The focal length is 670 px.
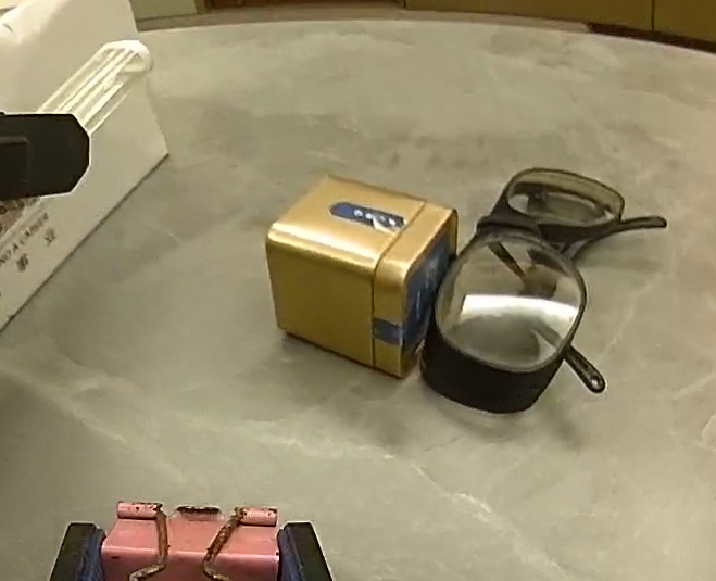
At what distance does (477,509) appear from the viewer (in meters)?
0.19

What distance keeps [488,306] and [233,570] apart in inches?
5.87

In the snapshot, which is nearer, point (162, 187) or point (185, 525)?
point (185, 525)

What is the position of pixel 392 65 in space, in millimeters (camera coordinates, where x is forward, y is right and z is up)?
(453, 30, 156)

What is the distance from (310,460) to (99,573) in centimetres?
11.3

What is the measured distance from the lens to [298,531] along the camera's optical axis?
113 millimetres

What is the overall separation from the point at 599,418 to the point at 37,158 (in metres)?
0.19

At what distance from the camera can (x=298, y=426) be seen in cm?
21.9

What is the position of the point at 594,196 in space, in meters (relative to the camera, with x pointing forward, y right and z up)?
(0.289, 0.108, 0.044)

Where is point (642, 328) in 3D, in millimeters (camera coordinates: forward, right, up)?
(251, 115, -12)

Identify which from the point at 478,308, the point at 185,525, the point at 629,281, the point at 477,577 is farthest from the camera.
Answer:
the point at 629,281

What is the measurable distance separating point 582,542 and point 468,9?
1435 mm

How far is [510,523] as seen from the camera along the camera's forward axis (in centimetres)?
18.9

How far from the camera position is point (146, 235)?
31.1 cm

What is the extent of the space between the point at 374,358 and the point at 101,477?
0.332 ft

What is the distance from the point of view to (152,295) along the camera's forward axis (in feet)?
0.90

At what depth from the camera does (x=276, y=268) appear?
0.23m

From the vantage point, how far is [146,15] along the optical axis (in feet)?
5.14

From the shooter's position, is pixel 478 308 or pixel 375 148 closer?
pixel 478 308

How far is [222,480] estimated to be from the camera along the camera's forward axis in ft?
0.67

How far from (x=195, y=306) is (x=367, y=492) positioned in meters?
0.11

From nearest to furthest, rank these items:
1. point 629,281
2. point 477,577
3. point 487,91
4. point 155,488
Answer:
point 477,577 < point 155,488 < point 629,281 < point 487,91

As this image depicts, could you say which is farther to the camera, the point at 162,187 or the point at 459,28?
the point at 459,28
